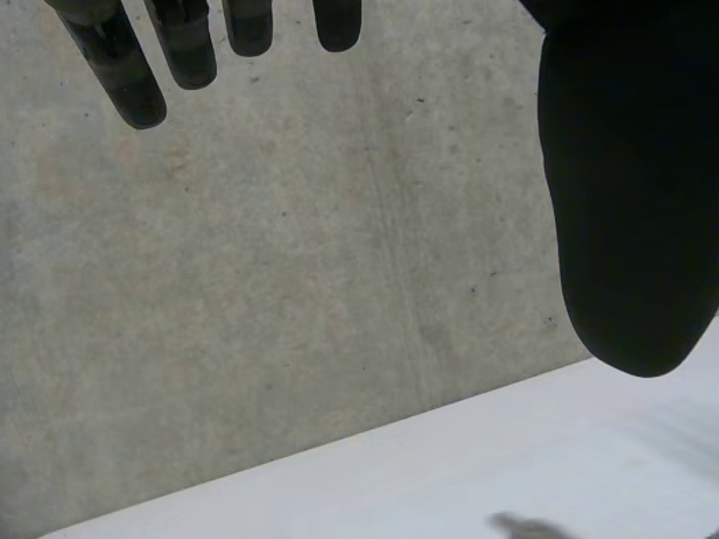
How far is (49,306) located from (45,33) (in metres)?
0.32

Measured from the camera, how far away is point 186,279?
2.206ft

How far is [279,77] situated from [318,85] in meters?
0.05

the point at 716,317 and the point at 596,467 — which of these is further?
the point at 716,317

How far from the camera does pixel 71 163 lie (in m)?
0.62

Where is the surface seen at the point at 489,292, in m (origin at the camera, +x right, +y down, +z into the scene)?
(0.186, 0.033, 0.772)

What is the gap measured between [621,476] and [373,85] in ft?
1.75

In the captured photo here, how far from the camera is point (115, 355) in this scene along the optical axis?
2.179 feet

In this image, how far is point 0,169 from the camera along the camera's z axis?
0.61 meters

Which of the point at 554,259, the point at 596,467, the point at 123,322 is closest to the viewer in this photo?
the point at 596,467

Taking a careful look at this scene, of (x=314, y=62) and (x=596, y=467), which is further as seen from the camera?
(x=314, y=62)

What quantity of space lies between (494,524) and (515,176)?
1.507 feet

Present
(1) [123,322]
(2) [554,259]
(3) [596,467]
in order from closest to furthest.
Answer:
(3) [596,467], (1) [123,322], (2) [554,259]

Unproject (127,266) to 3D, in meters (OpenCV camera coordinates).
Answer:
(-0.284, -0.004, 0.655)

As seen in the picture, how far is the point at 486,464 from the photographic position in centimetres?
60.4

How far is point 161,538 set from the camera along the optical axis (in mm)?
604

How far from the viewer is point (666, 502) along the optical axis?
481 mm

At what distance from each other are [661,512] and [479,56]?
57.4 centimetres

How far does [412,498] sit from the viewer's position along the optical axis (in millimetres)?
573

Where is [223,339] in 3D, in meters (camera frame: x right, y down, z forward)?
(-0.176, 0.089, 0.693)

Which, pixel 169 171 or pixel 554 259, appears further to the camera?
pixel 554 259

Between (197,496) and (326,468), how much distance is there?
0.17 meters

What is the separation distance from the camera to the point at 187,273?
2.205ft
